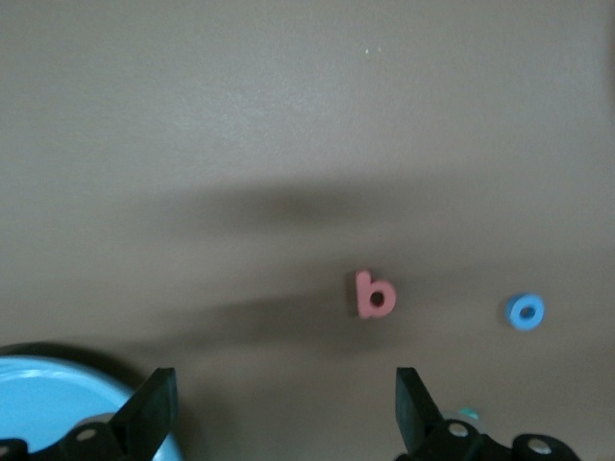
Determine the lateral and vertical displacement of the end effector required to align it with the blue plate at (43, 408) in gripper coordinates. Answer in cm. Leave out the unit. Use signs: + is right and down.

(-16.7, 6.0)

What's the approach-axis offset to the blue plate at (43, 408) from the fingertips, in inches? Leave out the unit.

3.0

